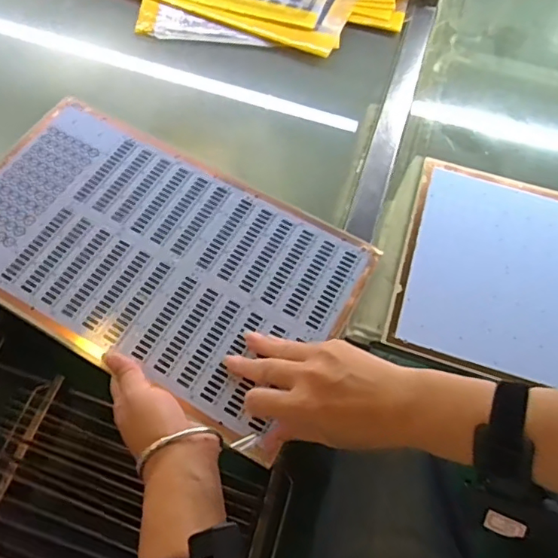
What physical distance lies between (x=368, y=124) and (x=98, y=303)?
347mm

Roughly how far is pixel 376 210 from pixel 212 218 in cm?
17.0

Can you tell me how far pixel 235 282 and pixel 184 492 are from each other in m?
0.188

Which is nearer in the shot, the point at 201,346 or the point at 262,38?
the point at 201,346

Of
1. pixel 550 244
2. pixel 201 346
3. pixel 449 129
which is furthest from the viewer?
pixel 449 129

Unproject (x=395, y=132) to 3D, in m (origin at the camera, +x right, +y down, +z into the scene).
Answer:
(0.132, -0.167, 0.585)

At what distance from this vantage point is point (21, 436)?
85.9 centimetres

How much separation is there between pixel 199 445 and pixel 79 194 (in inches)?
11.15

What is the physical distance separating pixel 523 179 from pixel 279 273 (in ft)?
1.003

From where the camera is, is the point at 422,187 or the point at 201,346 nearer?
the point at 201,346

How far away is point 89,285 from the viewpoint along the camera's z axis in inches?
19.80

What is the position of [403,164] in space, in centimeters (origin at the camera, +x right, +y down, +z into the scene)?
(13.8, -12.9, 57.9)

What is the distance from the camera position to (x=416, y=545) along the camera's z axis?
54.2cm

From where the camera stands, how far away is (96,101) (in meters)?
0.613

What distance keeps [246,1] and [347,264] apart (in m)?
0.378

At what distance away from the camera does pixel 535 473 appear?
35.5cm

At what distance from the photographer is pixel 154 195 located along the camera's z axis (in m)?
0.542

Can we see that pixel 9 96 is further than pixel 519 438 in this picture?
Yes

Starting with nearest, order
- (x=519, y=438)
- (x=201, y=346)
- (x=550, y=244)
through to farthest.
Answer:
(x=519, y=438), (x=201, y=346), (x=550, y=244)

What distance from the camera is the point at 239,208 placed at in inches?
21.24

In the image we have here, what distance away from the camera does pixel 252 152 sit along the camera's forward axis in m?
0.622

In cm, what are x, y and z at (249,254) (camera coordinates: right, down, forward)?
(-2.9, -2.6, 52.3)

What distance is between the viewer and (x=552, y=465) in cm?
34.4
